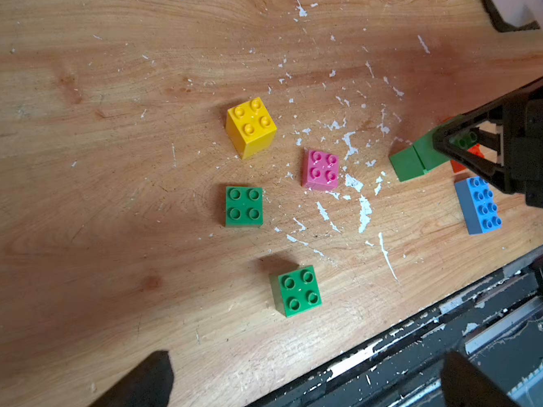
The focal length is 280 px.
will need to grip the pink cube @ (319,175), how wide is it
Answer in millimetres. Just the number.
33
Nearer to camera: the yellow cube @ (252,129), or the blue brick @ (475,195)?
yellow cube
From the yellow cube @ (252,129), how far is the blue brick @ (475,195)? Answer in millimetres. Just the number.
265
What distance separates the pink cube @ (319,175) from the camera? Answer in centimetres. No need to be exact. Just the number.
26
